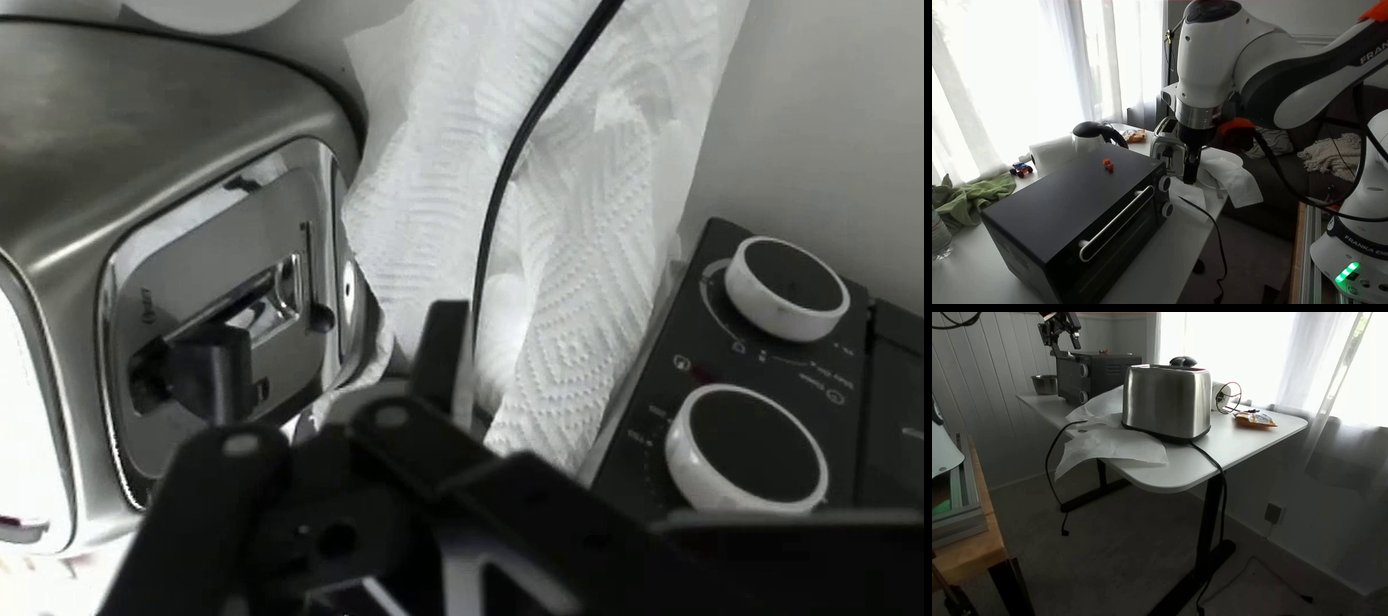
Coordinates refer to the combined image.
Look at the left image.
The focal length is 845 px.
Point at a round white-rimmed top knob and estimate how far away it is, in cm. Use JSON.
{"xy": [750, 447], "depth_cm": 22.1}
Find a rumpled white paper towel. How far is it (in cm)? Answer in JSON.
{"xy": [604, 206], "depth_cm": 31.6}
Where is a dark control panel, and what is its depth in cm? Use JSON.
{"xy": [771, 363], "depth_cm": 28.1}
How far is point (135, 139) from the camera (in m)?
0.308
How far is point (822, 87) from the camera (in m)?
0.339
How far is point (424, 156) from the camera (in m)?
0.370
